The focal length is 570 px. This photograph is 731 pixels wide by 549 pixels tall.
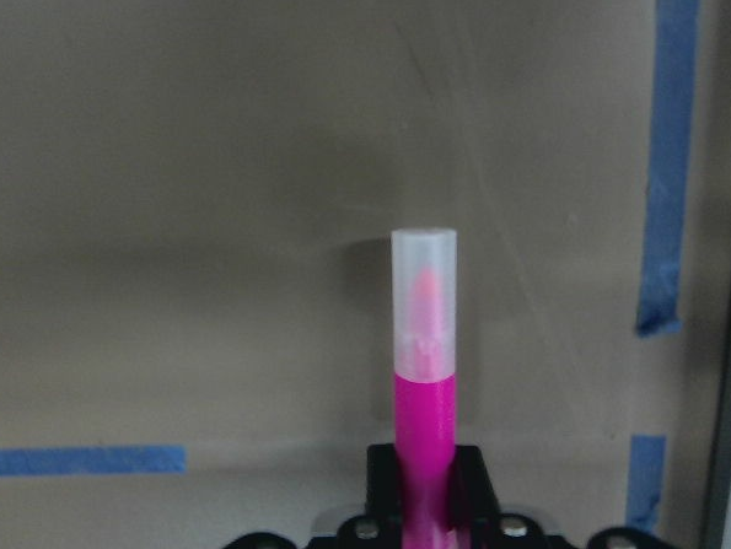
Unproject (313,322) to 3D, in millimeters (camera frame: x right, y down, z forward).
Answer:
(-14, 13, 158)

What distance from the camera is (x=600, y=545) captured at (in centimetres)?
10.5

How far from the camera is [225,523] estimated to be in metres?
0.179

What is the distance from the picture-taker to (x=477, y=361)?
0.158 m

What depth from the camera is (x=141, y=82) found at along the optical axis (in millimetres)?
145

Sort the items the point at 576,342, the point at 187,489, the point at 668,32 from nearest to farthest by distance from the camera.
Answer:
the point at 668,32 < the point at 576,342 < the point at 187,489

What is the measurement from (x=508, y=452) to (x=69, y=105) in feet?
0.501

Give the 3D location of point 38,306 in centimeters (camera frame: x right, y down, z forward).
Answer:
(-9.3, 0.9, 16.3)

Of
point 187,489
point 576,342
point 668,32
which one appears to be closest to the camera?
point 668,32

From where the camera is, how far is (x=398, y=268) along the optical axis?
13.9 cm

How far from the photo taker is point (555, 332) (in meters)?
0.155

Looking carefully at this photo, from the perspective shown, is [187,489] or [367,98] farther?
[187,489]

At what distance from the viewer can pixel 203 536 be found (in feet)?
0.592

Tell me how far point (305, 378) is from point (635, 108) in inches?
4.43

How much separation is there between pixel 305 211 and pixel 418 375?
52mm

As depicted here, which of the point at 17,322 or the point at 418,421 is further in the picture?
the point at 17,322

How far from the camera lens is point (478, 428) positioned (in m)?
0.164

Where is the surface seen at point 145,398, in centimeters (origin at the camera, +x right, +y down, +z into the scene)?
(-6.5, 3.6, 16.9)

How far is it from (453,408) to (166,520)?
101 millimetres

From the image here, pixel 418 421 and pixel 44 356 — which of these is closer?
pixel 418 421

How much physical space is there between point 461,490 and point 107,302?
0.354ft

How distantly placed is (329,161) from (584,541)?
0.447ft

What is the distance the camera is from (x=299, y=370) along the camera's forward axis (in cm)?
16.3
